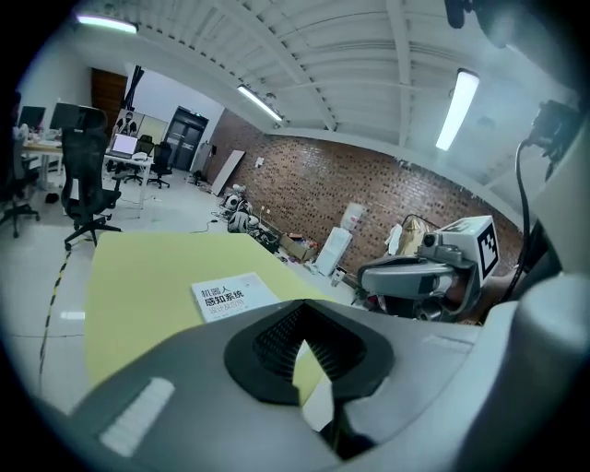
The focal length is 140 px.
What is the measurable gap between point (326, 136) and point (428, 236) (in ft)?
10.999

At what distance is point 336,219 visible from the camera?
2584 millimetres

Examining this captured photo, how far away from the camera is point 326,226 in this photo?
2.680 metres

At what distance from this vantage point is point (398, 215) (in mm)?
2020

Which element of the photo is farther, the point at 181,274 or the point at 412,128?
the point at 412,128

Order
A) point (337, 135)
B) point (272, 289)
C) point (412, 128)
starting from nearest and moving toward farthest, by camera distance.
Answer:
point (272, 289), point (412, 128), point (337, 135)

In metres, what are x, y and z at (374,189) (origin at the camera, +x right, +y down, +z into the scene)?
(1.307, -0.781, 2.230)

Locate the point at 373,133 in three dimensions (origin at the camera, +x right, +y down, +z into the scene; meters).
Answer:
(1.440, -1.976, 2.204)

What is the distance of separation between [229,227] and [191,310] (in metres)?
2.254

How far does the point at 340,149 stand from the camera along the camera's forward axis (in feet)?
8.394

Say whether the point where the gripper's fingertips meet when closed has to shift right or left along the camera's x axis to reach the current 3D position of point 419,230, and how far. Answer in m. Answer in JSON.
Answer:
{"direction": "right", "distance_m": 1.493}

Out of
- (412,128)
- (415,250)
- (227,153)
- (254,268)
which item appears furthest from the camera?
(227,153)

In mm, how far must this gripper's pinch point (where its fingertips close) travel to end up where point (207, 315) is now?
244

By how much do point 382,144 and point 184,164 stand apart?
878.0 cm

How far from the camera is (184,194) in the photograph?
297.4cm

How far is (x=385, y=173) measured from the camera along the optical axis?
6.956ft

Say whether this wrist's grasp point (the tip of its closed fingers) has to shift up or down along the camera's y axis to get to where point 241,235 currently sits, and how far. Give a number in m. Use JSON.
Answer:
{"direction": "up", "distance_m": 0.044}

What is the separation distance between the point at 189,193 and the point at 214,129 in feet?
19.337

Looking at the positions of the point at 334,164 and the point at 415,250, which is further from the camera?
the point at 334,164

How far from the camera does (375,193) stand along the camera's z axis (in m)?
2.220

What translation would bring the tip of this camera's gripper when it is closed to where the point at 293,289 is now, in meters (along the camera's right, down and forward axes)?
(-0.030, 0.132, 0.337)

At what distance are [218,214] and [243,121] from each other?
452.3 cm

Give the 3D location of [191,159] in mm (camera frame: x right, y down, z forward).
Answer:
(-5956, -4041, 5960)

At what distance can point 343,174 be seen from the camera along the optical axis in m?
2.527

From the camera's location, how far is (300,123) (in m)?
3.094

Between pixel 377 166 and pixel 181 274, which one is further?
pixel 377 166

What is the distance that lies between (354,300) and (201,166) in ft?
26.542
